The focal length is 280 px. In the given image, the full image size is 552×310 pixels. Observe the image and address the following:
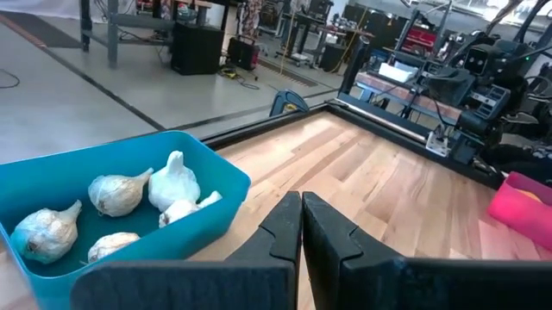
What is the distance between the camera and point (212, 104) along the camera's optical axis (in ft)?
9.684

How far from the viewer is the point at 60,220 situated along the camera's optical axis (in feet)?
0.726

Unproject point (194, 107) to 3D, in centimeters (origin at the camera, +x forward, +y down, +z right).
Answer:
(278.0, -50.1, -82.9)

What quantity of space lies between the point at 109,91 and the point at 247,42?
8.213 feet

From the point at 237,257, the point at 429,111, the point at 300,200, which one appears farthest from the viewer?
the point at 429,111

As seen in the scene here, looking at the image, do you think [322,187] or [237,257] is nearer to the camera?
[237,257]

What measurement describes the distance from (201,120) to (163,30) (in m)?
1.721

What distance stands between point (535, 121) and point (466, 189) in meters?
0.319

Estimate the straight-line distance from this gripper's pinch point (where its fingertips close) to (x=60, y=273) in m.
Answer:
0.225

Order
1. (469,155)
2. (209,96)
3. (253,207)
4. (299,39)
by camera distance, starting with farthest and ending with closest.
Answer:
(299,39), (209,96), (469,155), (253,207)

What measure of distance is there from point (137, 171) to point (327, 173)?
0.299 meters

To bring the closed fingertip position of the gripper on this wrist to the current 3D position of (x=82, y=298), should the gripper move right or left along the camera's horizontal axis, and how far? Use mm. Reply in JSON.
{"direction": "left", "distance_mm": 35}

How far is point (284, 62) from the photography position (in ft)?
18.755

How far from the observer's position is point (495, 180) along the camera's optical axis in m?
0.637

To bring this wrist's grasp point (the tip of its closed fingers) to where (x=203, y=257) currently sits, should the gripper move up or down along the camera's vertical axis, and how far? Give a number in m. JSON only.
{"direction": "down", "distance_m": 0.079}

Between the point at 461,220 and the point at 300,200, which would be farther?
the point at 461,220

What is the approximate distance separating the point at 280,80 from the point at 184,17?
1677mm

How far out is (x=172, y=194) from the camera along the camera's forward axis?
0.943 feet

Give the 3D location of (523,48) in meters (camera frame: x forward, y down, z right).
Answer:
(0.521, -0.205, 0.463)

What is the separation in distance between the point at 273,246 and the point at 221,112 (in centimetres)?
286.7

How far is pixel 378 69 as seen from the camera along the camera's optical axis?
192.5cm

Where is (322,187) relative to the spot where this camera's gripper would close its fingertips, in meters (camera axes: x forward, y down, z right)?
(0.334, 0.028, 0.060)

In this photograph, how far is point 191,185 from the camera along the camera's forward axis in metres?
0.303

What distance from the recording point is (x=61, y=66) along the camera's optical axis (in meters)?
2.714

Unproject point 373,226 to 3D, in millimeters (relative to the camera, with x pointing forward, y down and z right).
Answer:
(393, 97, 135)

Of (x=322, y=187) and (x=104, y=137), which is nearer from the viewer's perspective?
(x=322, y=187)

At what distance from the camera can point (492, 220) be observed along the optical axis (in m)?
0.503
